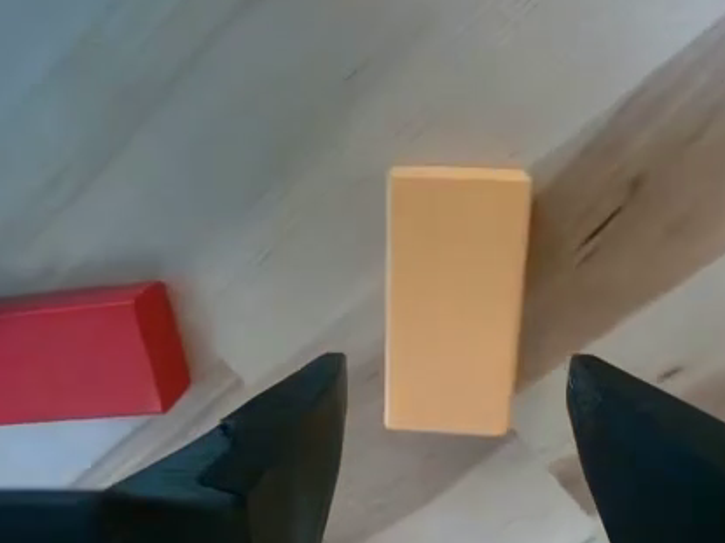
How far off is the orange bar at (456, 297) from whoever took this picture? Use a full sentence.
The distance from the camera to the orange bar at (456, 297) is 12.3 centimeters.

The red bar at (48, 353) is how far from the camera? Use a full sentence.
The range from the camera to the red bar at (48, 353) is 14.5 centimeters.

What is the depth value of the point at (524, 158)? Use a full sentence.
The image puts the point at (524, 158) at a depth of 12.4 centimeters.

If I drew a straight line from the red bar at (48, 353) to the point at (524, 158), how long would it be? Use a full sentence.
The distance separating the red bar at (48, 353) and the point at (524, 158) is roughly 12.3 centimeters.

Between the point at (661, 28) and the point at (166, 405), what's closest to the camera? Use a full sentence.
Between the point at (166, 405) and the point at (661, 28), the nearer to the camera turns out to be the point at (661, 28).

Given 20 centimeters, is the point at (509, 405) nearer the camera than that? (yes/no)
Yes

